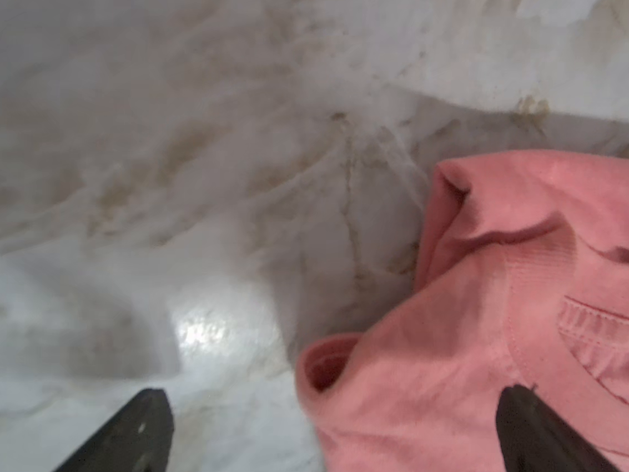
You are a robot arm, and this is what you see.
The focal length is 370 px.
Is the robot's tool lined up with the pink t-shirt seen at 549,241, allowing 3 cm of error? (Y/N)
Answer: N
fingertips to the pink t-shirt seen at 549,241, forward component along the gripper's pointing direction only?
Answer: Estimated 2.4 cm.
